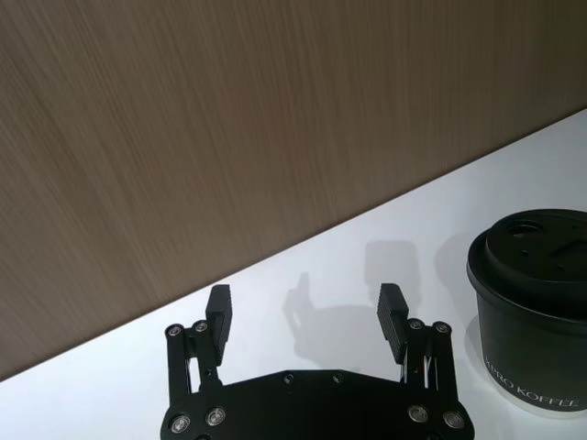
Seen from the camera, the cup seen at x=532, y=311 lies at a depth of 0.17 m.
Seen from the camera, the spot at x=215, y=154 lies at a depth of 0.35 m.
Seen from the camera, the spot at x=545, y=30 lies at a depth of 0.48 m.
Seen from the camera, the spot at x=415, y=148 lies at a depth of 0.47 m.
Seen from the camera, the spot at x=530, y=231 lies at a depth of 0.20 m.
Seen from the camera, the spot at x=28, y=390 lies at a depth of 0.32 m.
